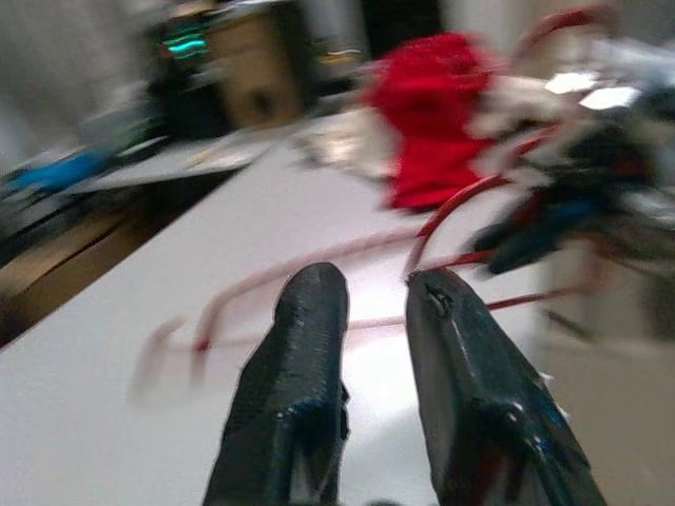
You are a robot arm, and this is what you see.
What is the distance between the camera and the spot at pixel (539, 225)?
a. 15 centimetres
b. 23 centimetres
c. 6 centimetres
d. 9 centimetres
b. 23 centimetres

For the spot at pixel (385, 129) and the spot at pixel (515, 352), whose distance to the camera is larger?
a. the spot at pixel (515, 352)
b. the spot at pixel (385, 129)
b. the spot at pixel (385, 129)

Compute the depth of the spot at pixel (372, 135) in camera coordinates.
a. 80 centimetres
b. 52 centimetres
a. 80 centimetres

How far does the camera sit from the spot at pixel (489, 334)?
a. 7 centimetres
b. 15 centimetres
a. 7 centimetres

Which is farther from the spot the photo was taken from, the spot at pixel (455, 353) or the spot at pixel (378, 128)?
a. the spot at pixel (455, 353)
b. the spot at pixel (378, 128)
b. the spot at pixel (378, 128)

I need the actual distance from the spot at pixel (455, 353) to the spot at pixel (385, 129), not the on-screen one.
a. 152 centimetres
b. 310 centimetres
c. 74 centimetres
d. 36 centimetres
c. 74 centimetres

